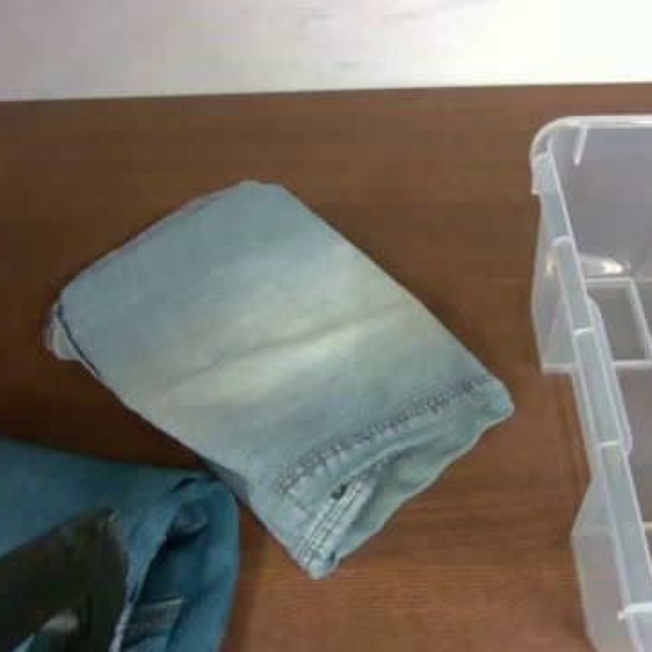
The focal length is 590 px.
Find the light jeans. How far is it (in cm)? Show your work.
Position in the image: (238, 323)
Edge pixels: (134, 239), (422, 488)
Apparent span = sqrt((422 - 134)^2 + (488 - 239)^2) = 381 px
Physical span ≈ 24.3 cm
Depth = focal length * physical span / apparent span = 590 * 24.3 / 381 = 37.6 cm
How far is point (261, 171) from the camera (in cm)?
50.3
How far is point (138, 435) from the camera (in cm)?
37.2
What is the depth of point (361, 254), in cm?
41.9
